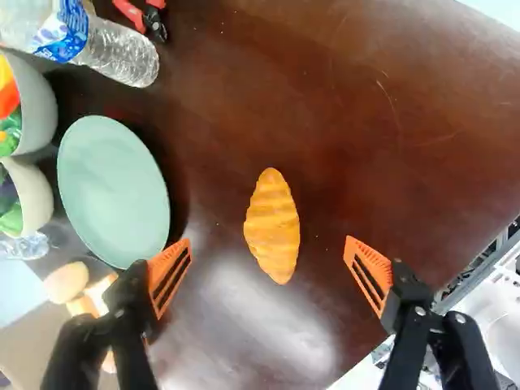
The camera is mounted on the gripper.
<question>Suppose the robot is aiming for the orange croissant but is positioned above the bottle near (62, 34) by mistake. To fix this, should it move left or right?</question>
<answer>Right</answer>
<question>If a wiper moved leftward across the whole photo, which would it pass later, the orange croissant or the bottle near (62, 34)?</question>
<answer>The bottle</answer>
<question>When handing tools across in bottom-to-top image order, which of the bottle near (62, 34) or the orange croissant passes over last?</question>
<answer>The bottle</answer>
